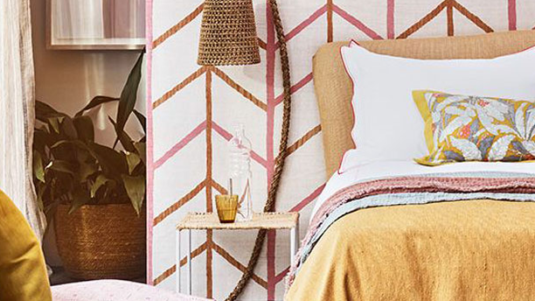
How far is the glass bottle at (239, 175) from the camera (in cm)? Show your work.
Edges: (239, 129), (242, 221)
Real span ~ 33.2 cm
Apparent span = sqrt((242 - 239)**2 + (221 - 129)**2) = 92 px
Focal length ~ 1120 px
Depth = focal length * real span / apparent span = 1120 * 33.2 / 92 = 404.2 cm
